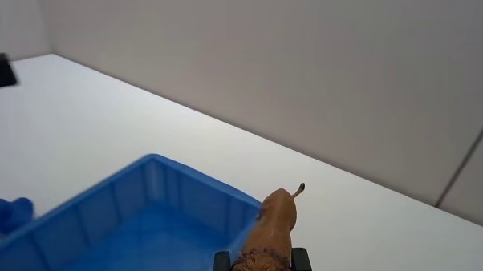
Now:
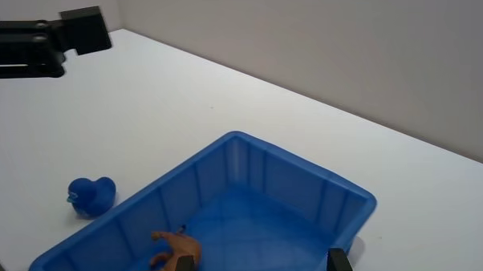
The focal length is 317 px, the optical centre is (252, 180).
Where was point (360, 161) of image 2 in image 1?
[270, 180]
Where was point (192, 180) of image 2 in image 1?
[109, 198]
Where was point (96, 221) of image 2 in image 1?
[7, 237]
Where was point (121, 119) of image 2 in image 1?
[45, 143]
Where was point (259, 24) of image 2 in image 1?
[183, 58]
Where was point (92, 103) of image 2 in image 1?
[14, 126]
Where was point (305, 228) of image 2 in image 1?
[215, 238]
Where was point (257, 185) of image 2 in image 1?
[174, 202]
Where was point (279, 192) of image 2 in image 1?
[193, 208]
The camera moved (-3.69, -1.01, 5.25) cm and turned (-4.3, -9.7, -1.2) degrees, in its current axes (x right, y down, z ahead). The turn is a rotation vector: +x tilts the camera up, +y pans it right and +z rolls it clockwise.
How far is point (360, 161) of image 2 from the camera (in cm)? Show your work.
Match in image 1: (270, 180)
Lens distortion: small
Corrected for the turn = (270, 180) rotated by (4.3, 9.7, 1.2) degrees = (325, 157)
Parallax in x = 325 − 360 = -35 px
Pixels from centre = 325 − 252 = 73 px
Depth = (focal length × move right − pixels from centre × move ahead) ÷ parallax = (317 × (-3.69) − 73 × 5.25) ÷ (-35) = (-1169.73 − 383.25) ÷ (-35) = -1552.98 ÷ (-35) = 44.4 cm
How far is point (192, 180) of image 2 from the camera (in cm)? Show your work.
Match in image 1: (109, 198)
Lens distortion: small
Corrected for the turn = (109, 198) rotated by (4.3, 9.7, 1.2) degrees = (170, 172)
Parallax in x = 170 − 192 = -22 px
Pixels from centre = 170 − 252 = -82 px
Depth = (focal length × move right − pixels from centre × move ahead) ÷ parallax = (317 × (-3.69) − (-82) × 5.25) ÷ (-22) = (-1169.73 − (-430.5)) ÷ (-22) = -739.23 ÷ (-22) = 33.6 cm
